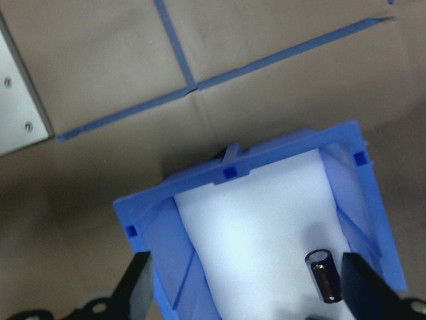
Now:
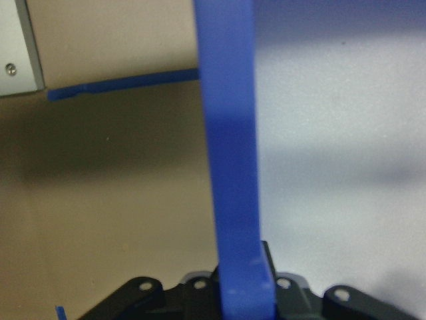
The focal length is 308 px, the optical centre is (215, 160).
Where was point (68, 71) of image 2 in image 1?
[68, 119]
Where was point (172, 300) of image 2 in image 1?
on the gripper
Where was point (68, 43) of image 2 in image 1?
[63, 100]
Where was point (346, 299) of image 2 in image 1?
on the gripper
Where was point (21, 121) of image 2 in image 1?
[43, 162]
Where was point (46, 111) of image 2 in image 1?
[58, 150]
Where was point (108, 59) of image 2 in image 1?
[93, 103]
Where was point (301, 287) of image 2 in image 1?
on the gripper
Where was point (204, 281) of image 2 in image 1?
on the gripper
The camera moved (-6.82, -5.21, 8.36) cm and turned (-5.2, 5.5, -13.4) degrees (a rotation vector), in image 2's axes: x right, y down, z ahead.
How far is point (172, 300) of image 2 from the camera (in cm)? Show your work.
In image 1: it moves with the camera, so can't triangulate
Depth by eye ≈ 10.3 cm
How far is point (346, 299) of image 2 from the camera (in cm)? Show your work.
In image 1: it moves with the camera, so can't triangulate
Depth by eye ≈ 10.0 cm
